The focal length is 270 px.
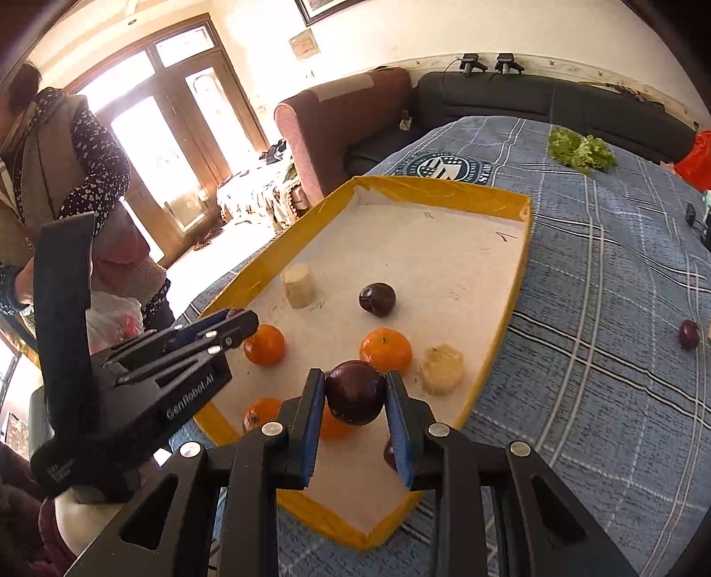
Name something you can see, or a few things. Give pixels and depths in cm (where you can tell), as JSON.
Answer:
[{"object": "glossy dark purple plum", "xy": [355, 392], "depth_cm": 10.5}, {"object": "small dark plum", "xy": [688, 334]}, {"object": "dotted dark sleeve", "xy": [95, 164]}, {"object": "blue plaid cloth", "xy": [613, 275]}]

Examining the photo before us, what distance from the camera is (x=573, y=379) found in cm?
13.7

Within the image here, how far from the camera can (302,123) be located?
1.037 metres

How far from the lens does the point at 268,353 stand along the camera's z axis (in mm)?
204

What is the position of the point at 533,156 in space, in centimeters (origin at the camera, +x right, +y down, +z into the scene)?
(30.5, -25.3, 33.0)

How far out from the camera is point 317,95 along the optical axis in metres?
1.004

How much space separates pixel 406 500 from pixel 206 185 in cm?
320.2

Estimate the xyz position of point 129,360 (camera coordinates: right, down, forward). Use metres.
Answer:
(-0.141, 0.034, 0.128)

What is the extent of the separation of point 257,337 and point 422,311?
0.132m

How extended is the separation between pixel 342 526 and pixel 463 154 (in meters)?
0.504

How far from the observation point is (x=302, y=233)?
299 mm

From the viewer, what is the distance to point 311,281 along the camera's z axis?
24.6cm

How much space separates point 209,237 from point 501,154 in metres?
2.760

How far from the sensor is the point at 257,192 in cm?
175.2

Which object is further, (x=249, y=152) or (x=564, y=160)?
(x=249, y=152)

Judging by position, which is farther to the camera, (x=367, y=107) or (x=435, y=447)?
(x=367, y=107)

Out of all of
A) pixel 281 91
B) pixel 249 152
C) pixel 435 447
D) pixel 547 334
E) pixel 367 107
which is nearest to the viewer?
pixel 435 447

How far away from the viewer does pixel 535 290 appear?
0.630ft
